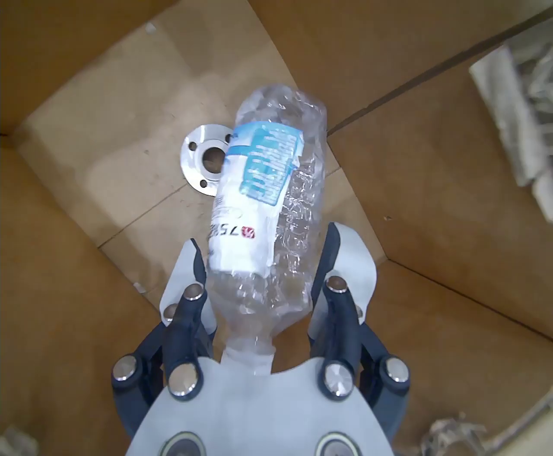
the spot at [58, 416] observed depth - 91 mm
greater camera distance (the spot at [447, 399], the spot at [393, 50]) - the spot at [447, 399]
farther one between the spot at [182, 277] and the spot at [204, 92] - the spot at [204, 92]
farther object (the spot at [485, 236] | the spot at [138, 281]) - the spot at [138, 281]
